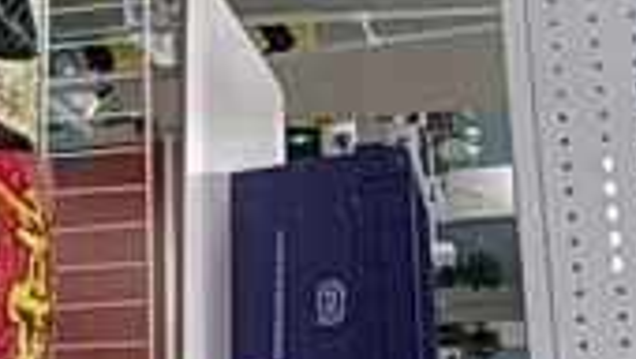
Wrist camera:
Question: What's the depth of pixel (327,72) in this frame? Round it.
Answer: 255 centimetres

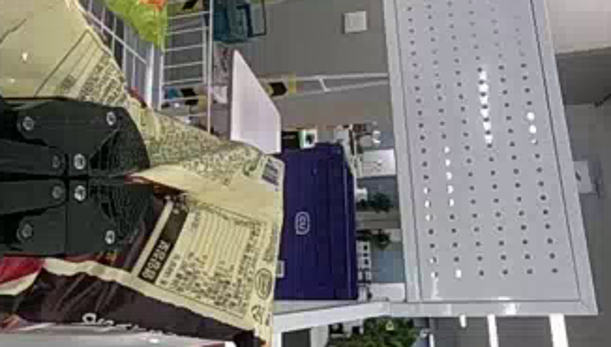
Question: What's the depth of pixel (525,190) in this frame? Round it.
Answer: 45 centimetres

